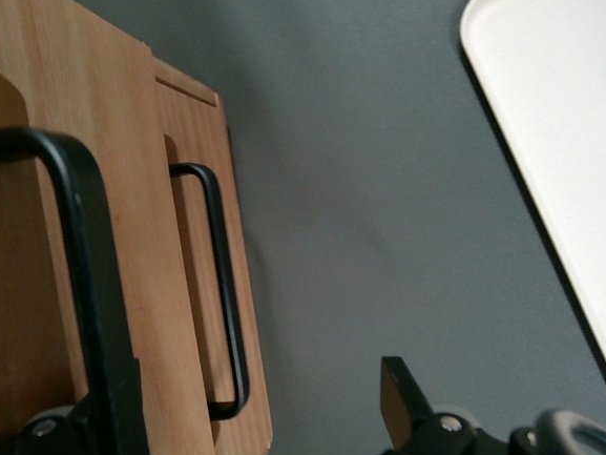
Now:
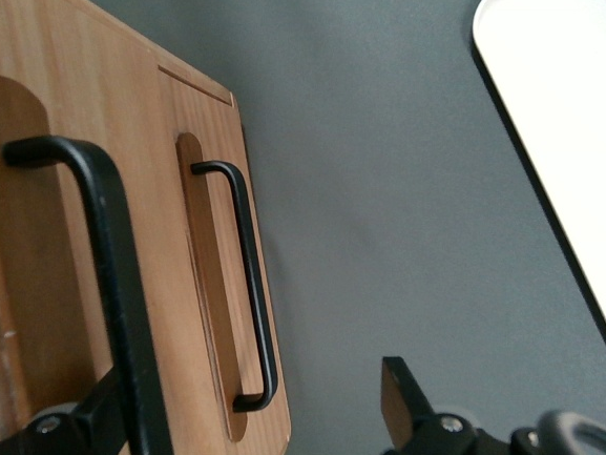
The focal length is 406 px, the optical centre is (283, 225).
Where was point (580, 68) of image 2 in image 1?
[571, 72]
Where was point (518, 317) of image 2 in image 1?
[504, 327]
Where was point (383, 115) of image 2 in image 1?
[370, 117]
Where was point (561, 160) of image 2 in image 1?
[550, 166]
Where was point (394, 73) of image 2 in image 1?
[381, 75]
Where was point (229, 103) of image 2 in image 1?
[213, 104]
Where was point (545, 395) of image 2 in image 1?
[531, 408]
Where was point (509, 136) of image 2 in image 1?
[498, 141]
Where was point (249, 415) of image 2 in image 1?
[222, 423]
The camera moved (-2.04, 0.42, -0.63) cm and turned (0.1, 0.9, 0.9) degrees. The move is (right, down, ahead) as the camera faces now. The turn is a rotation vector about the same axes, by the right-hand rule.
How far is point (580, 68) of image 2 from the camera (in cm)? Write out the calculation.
In image 1: (571, 72)
Lens distortion: small
Without the rotation = (571, 72) rotated by (-0.1, -0.9, -0.9) degrees = (559, 70)
Parallax in x = 559 - 580 = -21 px
Pixels from centre = 559 - 283 = 276 px
Depth = (focal length * move right - pixels from centre * move ahead) / parallax = (406 * (-2.04) - 276 * (-0.63)) / (-21) = (-828.24 - (-173.88)) / (-21) = -654.36 / (-21) = 31.2 cm
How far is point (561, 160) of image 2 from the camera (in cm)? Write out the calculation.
In image 1: (550, 166)
Lens distortion: small
Without the rotation = (550, 166) rotated by (-0.1, -0.9, -0.9) degrees = (540, 163)
Parallax in x = 540 - 561 = -21 px
Pixels from centre = 540 - 283 = 257 px
Depth = (focal length * move right - pixels from centre * move ahead) / parallax = (406 * (-2.04) - 257 * (-0.63)) / (-21) = (-828.24 - (-161.91)) / (-21) = -666.33 / (-21) = 31.7 cm
